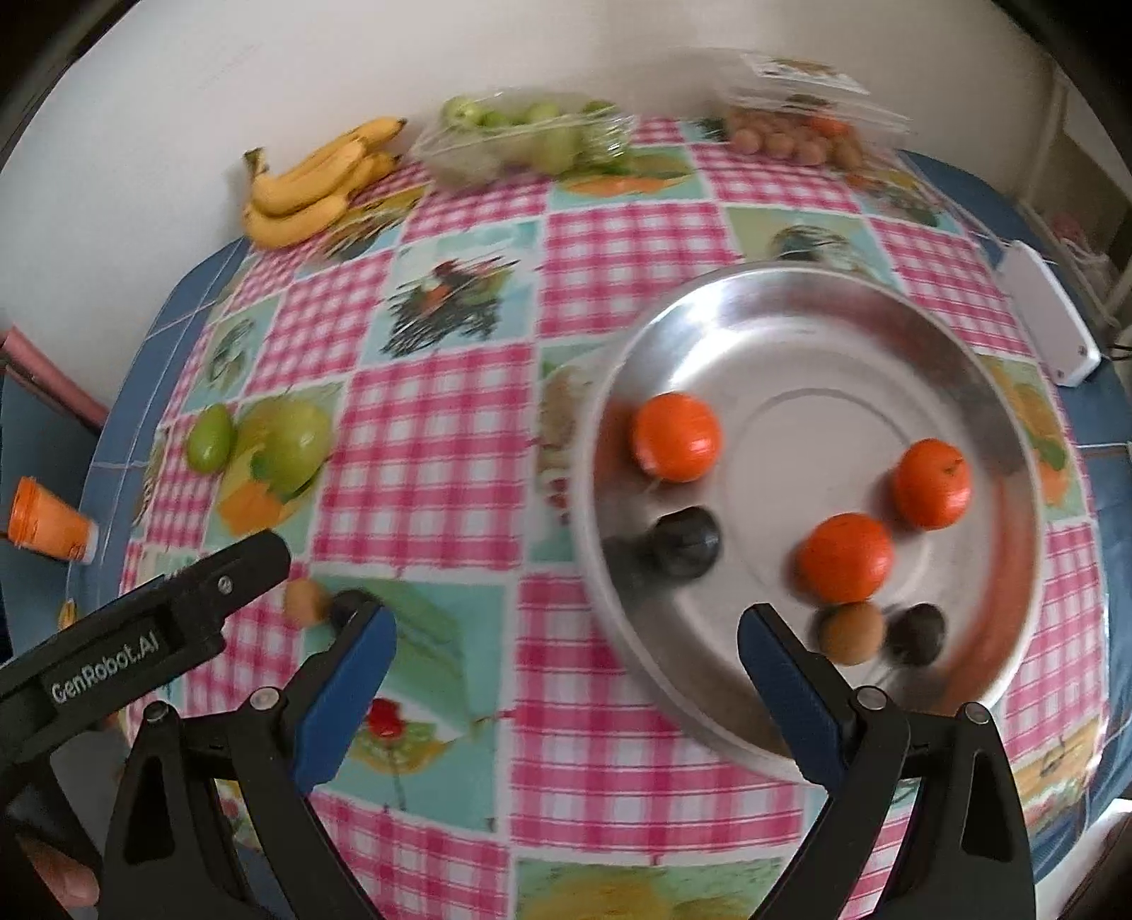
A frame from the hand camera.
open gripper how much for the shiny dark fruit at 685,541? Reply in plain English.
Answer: I'd put it at 0.028 m.
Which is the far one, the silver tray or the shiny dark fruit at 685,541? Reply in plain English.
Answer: The silver tray, by depth.
